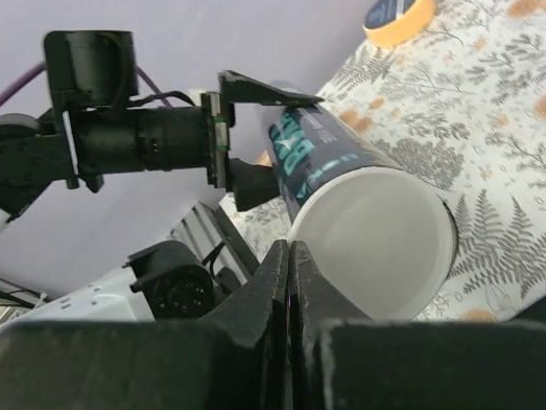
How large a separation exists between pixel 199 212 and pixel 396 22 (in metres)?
0.44

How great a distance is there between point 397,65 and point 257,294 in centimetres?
57.2

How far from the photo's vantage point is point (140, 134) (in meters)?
0.35

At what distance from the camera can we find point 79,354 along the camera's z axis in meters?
0.03

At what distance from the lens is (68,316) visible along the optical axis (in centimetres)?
38.2

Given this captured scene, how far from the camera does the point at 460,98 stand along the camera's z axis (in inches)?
18.42

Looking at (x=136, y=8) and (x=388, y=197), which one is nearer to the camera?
(x=388, y=197)

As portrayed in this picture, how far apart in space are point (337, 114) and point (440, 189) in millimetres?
246

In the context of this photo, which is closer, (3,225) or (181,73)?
(3,225)

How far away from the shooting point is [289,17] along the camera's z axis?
0.68m

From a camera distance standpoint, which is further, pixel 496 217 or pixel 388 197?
pixel 496 217

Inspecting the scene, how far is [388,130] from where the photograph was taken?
521 millimetres

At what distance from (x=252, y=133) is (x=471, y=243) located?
0.46 metres

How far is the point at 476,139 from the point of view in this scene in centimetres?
42.1

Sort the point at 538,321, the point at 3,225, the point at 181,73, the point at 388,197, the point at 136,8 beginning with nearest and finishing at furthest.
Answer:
the point at 388,197
the point at 538,321
the point at 3,225
the point at 136,8
the point at 181,73

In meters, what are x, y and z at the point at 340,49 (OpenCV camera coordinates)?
(0.124, -0.282, 0.733)

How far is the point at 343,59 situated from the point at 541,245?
52.7 centimetres

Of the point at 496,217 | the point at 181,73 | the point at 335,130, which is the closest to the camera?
the point at 335,130

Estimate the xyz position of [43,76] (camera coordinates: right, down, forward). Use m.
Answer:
(-0.322, -0.179, 0.581)

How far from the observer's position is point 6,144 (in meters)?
0.31

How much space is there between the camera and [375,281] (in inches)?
6.07

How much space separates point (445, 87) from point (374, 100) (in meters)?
0.11

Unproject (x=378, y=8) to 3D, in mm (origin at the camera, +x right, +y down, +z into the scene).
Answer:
(168, -312, 637)
